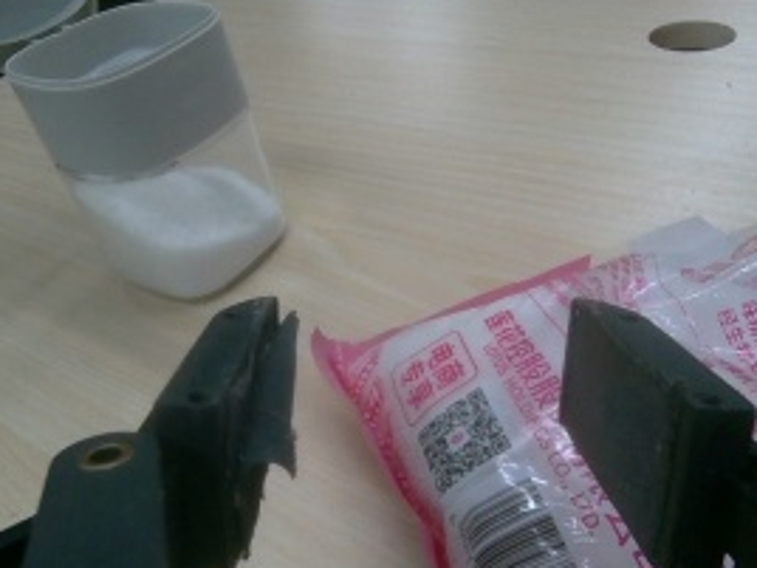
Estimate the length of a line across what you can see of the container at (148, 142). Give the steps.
True size ≈ 8.2 cm
Edge pixels: (41, 135), (209, 7)
Apparent size = √((209 − 41)² + (135 − 7)²) = 211 px
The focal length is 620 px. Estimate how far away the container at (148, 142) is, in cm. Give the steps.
Distance = focal length × true size / apparent size = 620 × 8.2 / 211 = 24.1 cm
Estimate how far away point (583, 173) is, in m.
0.295
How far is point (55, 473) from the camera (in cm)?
6.3
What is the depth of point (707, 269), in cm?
16.7
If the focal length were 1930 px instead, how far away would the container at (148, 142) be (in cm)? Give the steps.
Distance = focal length × true size / apparent size = 1930 × 8.2 / 211 = 75.0 cm
